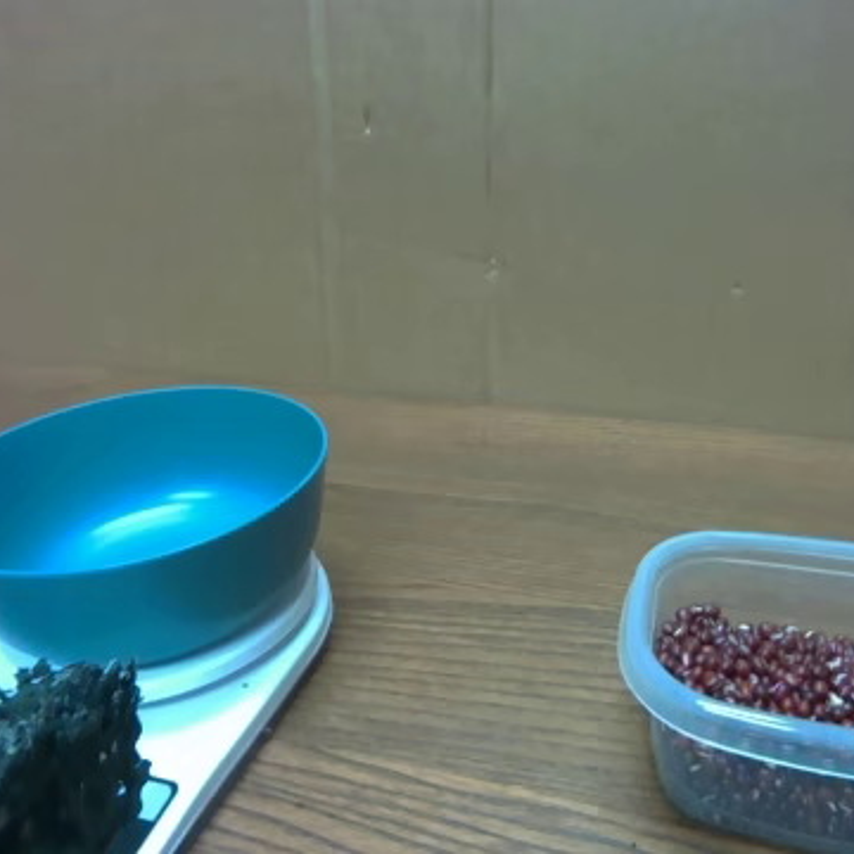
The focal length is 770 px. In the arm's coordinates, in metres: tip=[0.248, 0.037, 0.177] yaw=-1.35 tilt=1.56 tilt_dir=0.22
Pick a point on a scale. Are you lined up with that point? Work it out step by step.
Scale: at (219, 691)
Where the gripper would land if lowered vertically: below the picture
Error right in the picture ≈ -0.124 m
Error up in the picture ≈ 0.171 m
Picture right, in the arm's axes = (cos(yaw), sin(yaw)) = (cos(-1.35), sin(-1.35)) = (0.219, -0.976)
Picture up, in the arm's axes = (-sin(yaw), cos(yaw)) = (0.976, 0.219)
Move = error right × picture right + error up × picture up = -0.124 × (0.219, -0.976) + 0.171 × (0.976, 0.219) = (0.140, 0.158) m
New position = tip + move = (0.248, 0.037) + (0.140, 0.158) = (0.388, 0.195) m
Length of the move = √(0.140² + 0.158²) = 0.211 m
Lined up (within 0.02 m)? 0.211 ≥ 0.02, so no
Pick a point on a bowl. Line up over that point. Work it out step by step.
Bowl: at (112, 530)
Where the gripper would land if lowered vertically: below the picture
Error right in the picture ≈ -0.207 m
Error up in the picture ≈ 0.261 m
Picture right, in the arm's axes = (cos(yaw), sin(yaw)) = (cos(-1.35), sin(-1.35)) = (0.219, -0.976)
Picture up, in the arm's axes = (-sin(yaw), cos(yaw)) = (0.976, 0.219)
Move = error right × picture right + error up × picture up = -0.207 × (0.219, -0.976) + 0.261 × (0.976, 0.219) = (0.209, 0.259) m
New position = tip + move = (0.248, 0.037) + (0.209, 0.259) = (0.457, 0.296) m
Length of the move = √(0.209² + 0.259²) = 0.333 m
Lined up already (within 0.02 m)? 0.333 ≥ 0.02, so no
